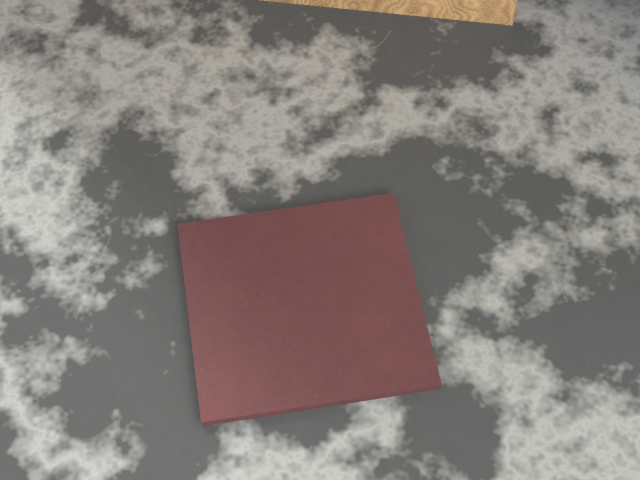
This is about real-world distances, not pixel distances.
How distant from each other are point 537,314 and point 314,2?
0.158m

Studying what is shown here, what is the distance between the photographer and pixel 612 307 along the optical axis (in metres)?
0.383

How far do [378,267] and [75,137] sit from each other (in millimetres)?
122

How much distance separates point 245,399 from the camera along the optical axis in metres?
0.363

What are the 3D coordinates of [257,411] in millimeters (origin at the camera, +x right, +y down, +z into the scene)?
(-19, 52, 360)

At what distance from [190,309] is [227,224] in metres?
0.035

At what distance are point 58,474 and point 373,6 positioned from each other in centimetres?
21.5

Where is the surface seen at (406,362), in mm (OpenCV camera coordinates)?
(27, 38, 369)

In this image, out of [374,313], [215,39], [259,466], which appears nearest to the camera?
[259,466]

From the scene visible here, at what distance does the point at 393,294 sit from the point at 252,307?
0.150ft

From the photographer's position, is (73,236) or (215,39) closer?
(73,236)

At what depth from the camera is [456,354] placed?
14.71 inches

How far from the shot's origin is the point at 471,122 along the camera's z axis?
42.7cm

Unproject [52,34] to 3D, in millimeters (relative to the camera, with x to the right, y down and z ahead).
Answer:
(-103, -79, 454)

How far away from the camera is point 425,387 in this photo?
0.364 m

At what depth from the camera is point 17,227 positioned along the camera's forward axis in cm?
40.4

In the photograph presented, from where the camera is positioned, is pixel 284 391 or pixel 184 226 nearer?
pixel 284 391

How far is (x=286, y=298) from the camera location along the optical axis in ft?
1.256

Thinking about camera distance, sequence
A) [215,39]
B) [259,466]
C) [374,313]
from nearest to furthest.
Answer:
1. [259,466]
2. [374,313]
3. [215,39]

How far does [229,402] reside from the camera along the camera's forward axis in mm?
362

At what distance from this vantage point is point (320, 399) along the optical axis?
0.362 m

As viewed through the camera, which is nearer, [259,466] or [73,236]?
[259,466]

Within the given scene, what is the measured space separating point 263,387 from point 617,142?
15.8 cm
